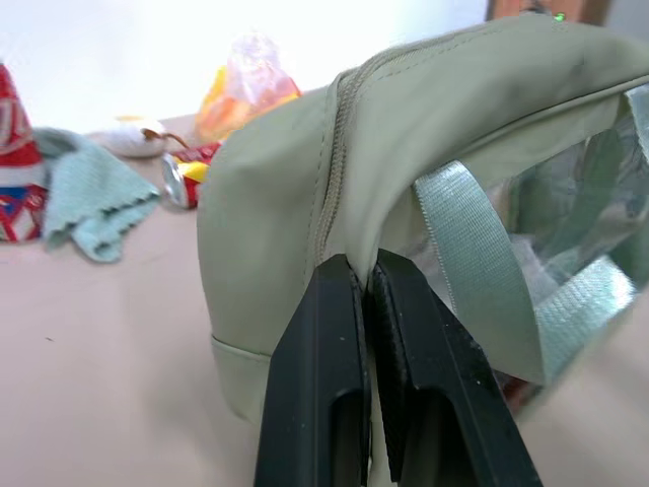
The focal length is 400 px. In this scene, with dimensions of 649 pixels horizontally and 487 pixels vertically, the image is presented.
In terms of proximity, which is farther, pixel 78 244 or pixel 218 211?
pixel 78 244

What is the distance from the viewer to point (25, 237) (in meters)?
0.32

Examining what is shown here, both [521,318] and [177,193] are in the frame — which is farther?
[177,193]

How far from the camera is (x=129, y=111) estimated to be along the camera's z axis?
1.857ft

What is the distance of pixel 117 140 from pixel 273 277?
1.308ft

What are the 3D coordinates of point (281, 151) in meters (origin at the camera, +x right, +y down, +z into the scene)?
(-0.013, -0.026, 0.114)

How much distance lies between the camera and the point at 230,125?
15.76 inches

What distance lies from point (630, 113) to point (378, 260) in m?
0.14

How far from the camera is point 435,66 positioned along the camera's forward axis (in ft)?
0.38

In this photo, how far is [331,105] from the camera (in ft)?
0.37

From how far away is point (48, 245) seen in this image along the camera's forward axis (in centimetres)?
31.8

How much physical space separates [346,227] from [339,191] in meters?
0.01

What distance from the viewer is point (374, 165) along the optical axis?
0.10 meters

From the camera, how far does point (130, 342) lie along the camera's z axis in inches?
9.34

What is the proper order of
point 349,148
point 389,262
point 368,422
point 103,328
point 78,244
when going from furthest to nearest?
point 78,244 → point 103,328 → point 349,148 → point 389,262 → point 368,422

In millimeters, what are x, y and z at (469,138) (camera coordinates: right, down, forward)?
(39, -29, 109)

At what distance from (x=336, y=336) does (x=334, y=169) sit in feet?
0.19

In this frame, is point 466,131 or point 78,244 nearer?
point 466,131

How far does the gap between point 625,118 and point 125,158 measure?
461mm

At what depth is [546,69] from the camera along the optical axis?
0.390 feet

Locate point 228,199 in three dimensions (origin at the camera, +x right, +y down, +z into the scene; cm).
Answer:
(-3.1, -1.4, 12.7)

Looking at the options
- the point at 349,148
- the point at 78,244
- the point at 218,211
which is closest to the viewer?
the point at 349,148

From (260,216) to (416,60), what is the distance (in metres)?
0.07
